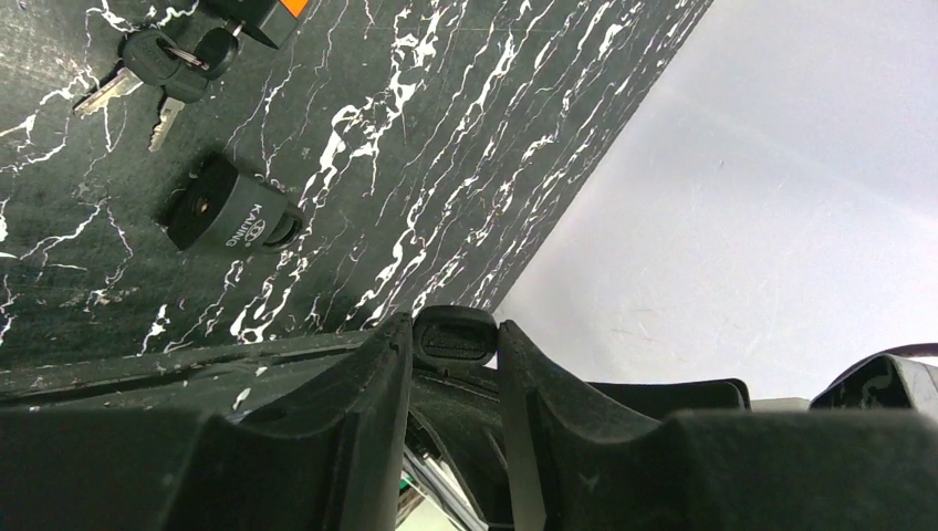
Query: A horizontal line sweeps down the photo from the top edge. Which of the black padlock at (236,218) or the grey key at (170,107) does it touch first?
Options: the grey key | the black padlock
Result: the grey key
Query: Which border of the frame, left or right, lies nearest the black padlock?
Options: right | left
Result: left
